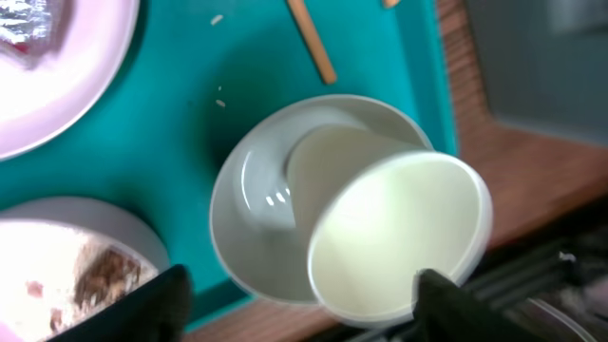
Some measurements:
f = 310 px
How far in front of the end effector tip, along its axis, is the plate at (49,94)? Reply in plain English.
Measured along the approach axis, the fingertips are short of the plate at (49,94) by 71 mm.
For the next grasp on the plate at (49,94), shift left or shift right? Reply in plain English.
Relative to my fingers, the plate at (49,94) is on my left.
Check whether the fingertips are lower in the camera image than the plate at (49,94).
Yes.
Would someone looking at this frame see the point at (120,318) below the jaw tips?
Yes.
